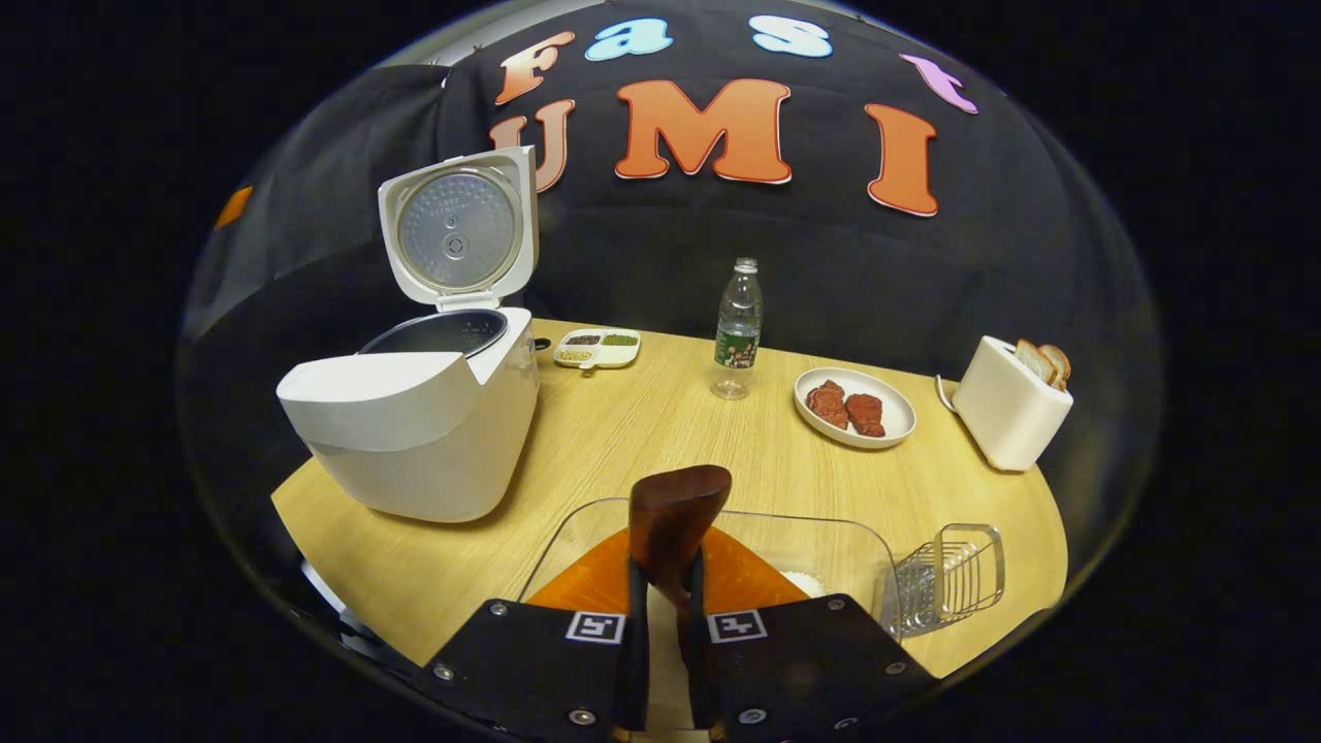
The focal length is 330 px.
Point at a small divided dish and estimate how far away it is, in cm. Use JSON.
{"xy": [580, 354], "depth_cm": 61.4}
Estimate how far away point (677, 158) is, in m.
0.536
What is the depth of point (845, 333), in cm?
64.3
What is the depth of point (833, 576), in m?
0.212
